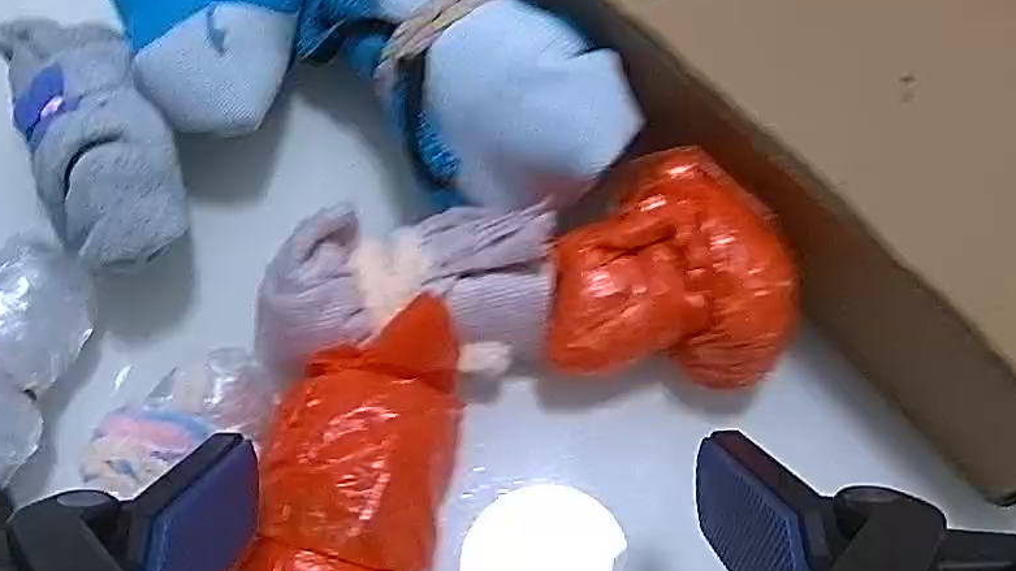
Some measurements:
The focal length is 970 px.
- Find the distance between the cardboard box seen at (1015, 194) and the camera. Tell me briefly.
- That's 0.232 metres.
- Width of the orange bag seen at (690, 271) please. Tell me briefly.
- roughly 0.051 metres
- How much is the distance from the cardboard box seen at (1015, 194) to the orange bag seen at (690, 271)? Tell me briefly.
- 0.108 metres
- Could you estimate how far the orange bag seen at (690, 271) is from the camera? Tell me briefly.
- The depth is 0.197 metres.
